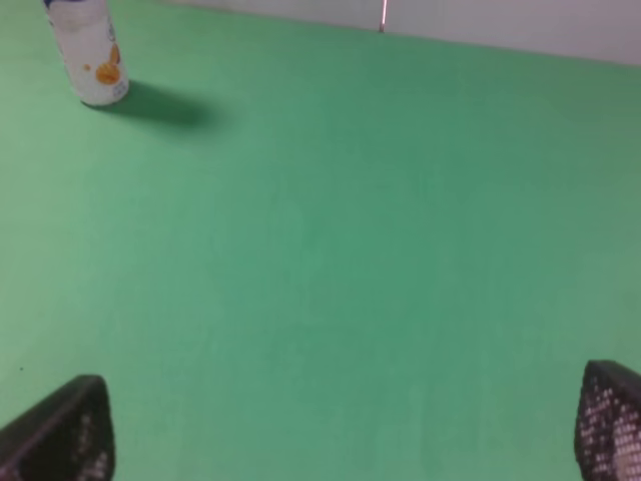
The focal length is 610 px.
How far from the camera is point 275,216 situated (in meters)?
0.485

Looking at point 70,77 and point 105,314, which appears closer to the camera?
point 105,314

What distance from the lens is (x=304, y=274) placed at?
0.450m

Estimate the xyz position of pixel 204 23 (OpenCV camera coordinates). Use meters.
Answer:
(-0.125, -0.232, 0.655)

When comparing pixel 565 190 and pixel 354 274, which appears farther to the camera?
pixel 565 190

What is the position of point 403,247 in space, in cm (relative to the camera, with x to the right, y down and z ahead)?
(6.2, 0.4, 46.7)

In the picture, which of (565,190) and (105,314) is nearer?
(105,314)

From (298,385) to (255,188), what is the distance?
18.1cm

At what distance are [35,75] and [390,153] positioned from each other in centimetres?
34.9

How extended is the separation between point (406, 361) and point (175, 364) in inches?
5.96

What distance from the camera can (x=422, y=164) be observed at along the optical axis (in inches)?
20.75

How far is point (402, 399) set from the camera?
1.272ft

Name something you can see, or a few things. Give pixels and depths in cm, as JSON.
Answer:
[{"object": "bottle", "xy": [88, 50], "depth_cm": 51.4}]

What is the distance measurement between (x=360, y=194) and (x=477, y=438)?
0.213 meters

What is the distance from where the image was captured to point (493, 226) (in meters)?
0.483

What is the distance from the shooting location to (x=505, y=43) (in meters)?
0.630

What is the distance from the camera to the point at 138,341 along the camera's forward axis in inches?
16.20

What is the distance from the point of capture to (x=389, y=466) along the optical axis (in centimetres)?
36.1
